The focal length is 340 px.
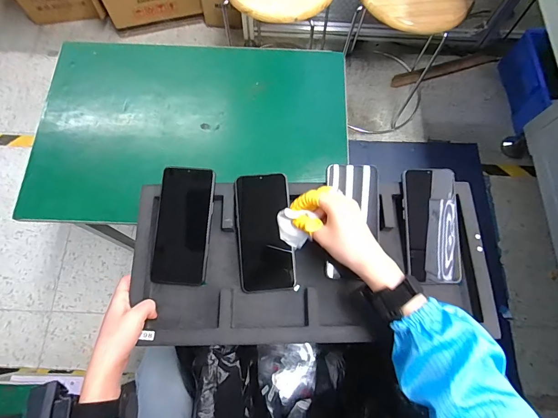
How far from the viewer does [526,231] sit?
3.867 feet

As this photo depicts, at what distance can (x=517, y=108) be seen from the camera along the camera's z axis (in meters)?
1.29

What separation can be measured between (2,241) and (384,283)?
1.23 metres

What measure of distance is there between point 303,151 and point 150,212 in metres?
0.36

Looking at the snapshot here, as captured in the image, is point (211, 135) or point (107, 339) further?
point (211, 135)

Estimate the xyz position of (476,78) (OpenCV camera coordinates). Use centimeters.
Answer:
(80.4, -53.4, 137.7)

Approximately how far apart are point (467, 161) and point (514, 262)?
1.253 ft

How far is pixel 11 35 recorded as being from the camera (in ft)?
4.51

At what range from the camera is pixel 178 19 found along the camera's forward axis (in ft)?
4.40

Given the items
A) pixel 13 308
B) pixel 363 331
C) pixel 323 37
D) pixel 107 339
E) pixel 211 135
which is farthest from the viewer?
pixel 323 37

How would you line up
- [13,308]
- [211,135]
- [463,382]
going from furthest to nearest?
[13,308] → [211,135] → [463,382]

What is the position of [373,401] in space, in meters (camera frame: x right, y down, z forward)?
(0.150, 0.305, 0.536)

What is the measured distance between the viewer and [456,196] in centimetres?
50.0

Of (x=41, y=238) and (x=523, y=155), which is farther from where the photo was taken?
(x=523, y=155)

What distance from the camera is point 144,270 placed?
0.46 meters

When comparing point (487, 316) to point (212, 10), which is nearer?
point (487, 316)

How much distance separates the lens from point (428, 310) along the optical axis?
341 mm

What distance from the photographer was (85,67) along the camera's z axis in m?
0.70

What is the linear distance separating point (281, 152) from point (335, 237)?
1.121 ft

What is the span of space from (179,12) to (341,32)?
63.7 cm

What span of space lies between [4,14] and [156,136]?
1284mm

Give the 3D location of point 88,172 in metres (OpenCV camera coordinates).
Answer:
(-0.359, -0.068, 0.636)

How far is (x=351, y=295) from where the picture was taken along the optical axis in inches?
18.32
